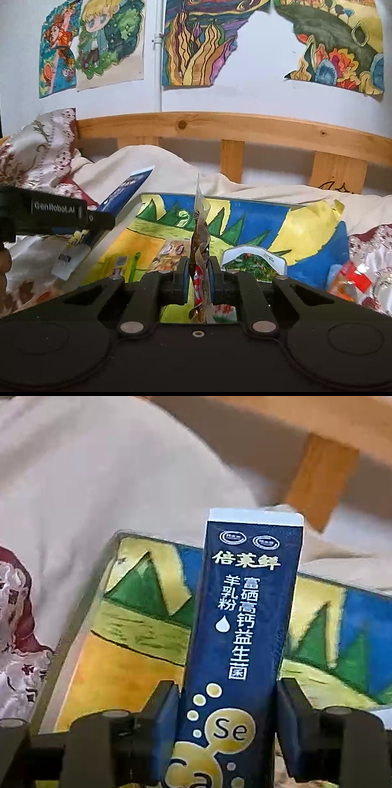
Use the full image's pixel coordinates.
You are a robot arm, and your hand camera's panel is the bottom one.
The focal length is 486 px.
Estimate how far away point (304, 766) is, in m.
0.102
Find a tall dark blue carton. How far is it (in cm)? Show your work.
Position in the image: (240, 645)
Endpoints: (189, 649), (281, 661)
Size in pixels = √((281 - 189)² + (661 - 649)²) = 93 px
Physical size ≈ 2.8 cm
Distance = focal length · physical size / size in pixels = 486 · 2.8 / 93 = 14.6 cm
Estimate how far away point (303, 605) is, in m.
0.357
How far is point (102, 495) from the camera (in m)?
0.338
